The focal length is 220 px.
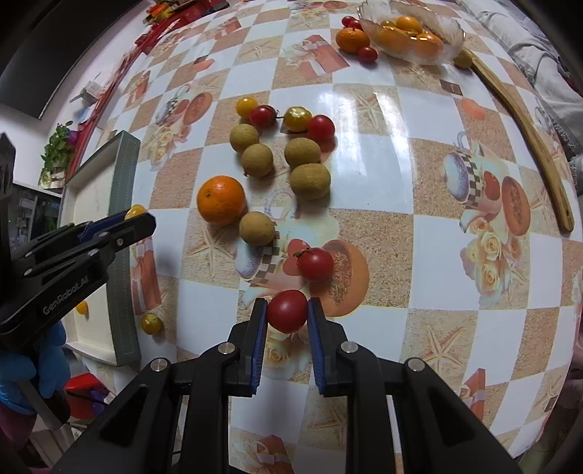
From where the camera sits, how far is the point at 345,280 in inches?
5.95

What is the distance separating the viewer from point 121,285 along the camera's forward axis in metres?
0.197

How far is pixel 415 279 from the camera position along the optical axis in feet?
0.450

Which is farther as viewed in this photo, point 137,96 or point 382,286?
point 137,96

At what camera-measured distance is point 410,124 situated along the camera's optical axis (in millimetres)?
149

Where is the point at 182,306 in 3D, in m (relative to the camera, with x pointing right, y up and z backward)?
(-0.096, -0.053, -0.186)

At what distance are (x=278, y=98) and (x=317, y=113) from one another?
0.047 meters

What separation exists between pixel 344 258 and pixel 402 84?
183 mm

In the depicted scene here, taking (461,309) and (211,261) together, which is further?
(211,261)

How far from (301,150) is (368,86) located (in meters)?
0.110

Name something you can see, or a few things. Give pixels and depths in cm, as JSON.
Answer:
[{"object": "red tomato", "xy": [287, 310], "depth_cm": 11.1}]

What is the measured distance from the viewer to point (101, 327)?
21.8 centimetres

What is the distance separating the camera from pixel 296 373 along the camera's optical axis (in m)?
0.151

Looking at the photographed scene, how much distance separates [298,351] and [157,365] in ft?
0.374

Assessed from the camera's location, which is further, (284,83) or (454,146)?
(284,83)

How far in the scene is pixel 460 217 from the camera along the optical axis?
5.14 inches

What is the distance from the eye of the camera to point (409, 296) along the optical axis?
13.7 cm

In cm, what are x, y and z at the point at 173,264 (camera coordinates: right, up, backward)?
(-10.7, -1.5, -19.4)
